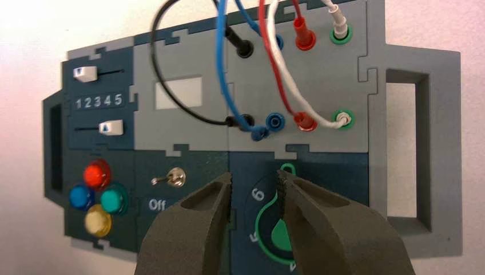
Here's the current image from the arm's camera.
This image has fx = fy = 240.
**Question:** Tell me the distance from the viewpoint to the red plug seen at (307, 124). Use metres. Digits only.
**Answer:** 0.165

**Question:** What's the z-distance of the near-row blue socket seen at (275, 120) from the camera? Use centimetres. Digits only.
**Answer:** 17.5

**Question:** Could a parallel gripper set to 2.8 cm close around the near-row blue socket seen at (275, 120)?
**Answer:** Yes

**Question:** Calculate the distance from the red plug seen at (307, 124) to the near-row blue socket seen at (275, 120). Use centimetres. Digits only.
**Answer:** 2.3

